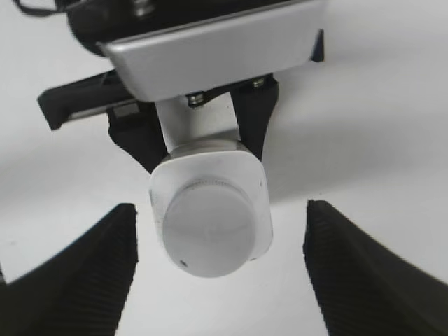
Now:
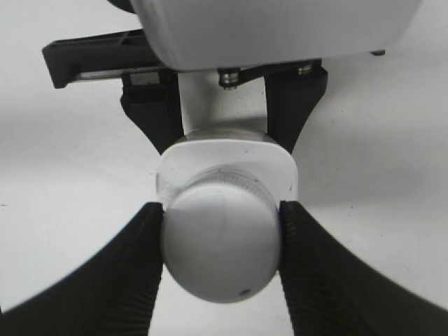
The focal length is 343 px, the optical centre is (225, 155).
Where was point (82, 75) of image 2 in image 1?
[72, 115]
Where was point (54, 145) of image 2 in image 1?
[52, 180]
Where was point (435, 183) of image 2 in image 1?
[393, 162]
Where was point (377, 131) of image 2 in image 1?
[335, 125]
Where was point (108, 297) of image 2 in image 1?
on the gripper
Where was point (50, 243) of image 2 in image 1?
hidden
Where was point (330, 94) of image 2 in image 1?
[290, 99]
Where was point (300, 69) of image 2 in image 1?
[255, 83]
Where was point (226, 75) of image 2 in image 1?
[193, 98]
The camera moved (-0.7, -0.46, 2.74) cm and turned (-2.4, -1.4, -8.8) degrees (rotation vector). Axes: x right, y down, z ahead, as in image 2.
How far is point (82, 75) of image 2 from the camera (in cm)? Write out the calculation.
Match in image 1: (72, 115)
Lens distortion: small
Corrected for the turn = (72, 115) rotated by (2.4, 1.4, 8.8) degrees = (90, 79)
Disparity in x = 90 − 82 = 8 px, too small to triangulate
Estimated depth ≈ 15.4 cm
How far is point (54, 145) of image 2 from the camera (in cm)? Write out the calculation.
Match in image 1: (52, 180)
Lens distortion: small
Corrected for the turn = (52, 180) rotated by (2.4, 1.4, 8.8) degrees = (62, 140)
Disparity in x = 62 − 54 = 8 px, too small to triangulate
Estimated depth ≈ 24.4 cm
